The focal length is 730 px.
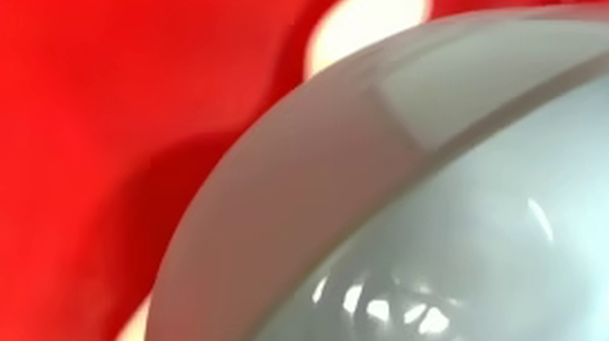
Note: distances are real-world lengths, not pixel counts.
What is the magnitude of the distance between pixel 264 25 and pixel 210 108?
3.2cm

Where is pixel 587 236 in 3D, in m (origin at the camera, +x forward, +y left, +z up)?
(0.136, -0.047, -0.011)

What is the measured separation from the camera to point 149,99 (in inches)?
8.67

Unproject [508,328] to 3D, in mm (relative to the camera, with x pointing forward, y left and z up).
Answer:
(138, -34, -27)

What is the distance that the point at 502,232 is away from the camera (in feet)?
0.44

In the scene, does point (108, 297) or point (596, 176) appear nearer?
point (596, 176)

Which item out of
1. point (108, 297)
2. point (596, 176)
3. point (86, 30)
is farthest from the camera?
point (108, 297)

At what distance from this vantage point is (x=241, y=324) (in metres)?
0.07

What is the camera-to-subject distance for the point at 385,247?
0.423 feet

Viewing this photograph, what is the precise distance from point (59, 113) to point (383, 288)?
4.72 inches

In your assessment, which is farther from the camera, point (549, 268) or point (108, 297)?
point (108, 297)

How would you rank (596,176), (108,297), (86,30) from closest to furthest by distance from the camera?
(596,176) → (86,30) → (108,297)

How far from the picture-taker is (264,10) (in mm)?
234

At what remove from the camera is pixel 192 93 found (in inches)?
8.96

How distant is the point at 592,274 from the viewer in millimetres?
139

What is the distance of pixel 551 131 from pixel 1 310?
16.3 cm

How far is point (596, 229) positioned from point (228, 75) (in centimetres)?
12.8

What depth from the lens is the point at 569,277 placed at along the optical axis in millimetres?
138

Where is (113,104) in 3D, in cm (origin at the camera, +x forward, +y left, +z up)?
(21.5, 5.8, 2.0)

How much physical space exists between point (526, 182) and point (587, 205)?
0.01 m

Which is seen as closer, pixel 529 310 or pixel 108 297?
pixel 529 310

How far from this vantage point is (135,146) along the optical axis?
22.2cm

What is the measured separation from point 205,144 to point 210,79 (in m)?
0.02
